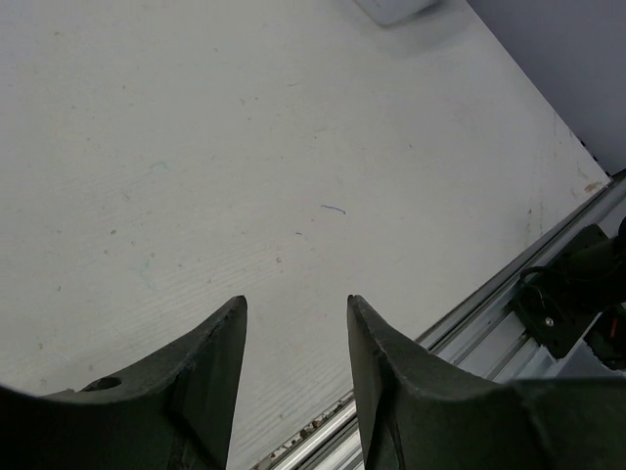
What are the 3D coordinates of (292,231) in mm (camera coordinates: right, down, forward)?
(-22, -6, 324)

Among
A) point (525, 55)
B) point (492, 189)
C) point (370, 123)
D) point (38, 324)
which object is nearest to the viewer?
point (38, 324)

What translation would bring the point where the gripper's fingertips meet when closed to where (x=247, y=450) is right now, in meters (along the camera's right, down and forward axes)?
(-0.039, 0.115, 0.100)

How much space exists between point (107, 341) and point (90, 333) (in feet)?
0.037

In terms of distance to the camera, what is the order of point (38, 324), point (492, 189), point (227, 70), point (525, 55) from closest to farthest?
point (38, 324)
point (227, 70)
point (492, 189)
point (525, 55)

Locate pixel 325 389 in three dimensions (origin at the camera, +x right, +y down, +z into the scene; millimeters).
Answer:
(4, 112, 282)

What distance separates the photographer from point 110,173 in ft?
0.938

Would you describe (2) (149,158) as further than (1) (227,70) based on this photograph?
No

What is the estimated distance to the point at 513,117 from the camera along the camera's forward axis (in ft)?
1.695

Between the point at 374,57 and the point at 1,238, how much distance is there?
40.8cm

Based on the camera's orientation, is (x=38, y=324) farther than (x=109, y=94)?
No

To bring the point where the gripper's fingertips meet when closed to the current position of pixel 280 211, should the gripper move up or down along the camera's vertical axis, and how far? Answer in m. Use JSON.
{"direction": "up", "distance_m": 0.048}

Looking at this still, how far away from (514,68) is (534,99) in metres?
0.060

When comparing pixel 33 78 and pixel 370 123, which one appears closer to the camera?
pixel 33 78

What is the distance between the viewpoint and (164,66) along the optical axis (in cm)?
34.2

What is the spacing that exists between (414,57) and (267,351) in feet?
1.343

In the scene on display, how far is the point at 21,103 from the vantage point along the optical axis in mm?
282

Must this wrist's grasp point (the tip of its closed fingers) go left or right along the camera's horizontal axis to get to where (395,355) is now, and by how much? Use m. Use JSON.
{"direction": "right", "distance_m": 0.026}

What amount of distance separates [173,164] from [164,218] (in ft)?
0.160

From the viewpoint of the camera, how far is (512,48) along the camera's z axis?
62.4 cm

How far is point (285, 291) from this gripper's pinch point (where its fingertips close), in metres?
0.155

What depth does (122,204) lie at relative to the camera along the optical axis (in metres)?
0.281

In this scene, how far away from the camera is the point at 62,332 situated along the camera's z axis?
9.29 inches

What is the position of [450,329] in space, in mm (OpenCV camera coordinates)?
(119, 83, 345)

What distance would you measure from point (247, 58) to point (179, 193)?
17.2 cm

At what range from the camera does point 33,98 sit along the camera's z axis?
28.7cm

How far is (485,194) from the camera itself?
43.3 cm
